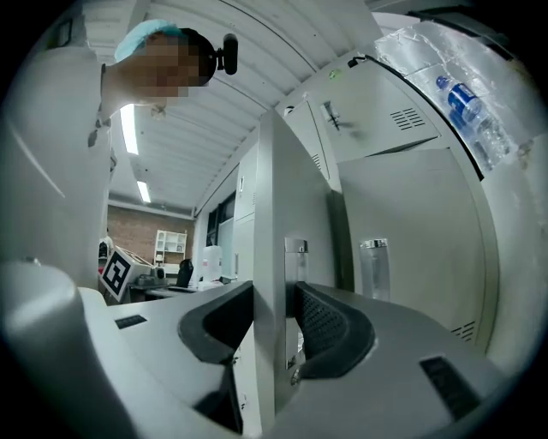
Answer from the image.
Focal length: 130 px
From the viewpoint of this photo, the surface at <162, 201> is 11.4ft away.
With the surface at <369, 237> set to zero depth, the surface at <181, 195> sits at 10.2ft.
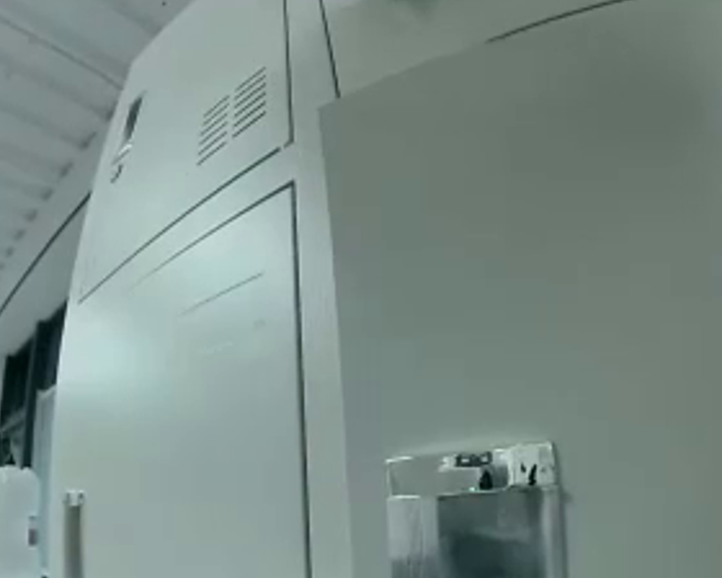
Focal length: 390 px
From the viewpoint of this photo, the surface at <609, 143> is 0.4ft away.
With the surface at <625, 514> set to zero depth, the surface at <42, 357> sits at 7.2ft.
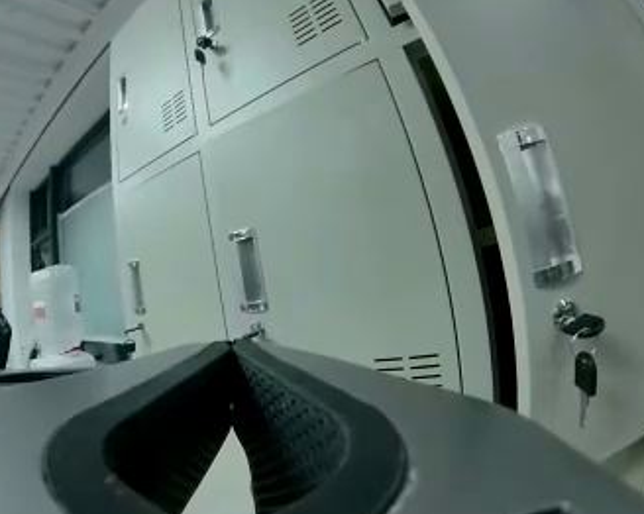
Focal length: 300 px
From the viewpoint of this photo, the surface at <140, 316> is 1.6ft away.
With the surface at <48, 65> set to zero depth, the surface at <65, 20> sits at -0.8ft.
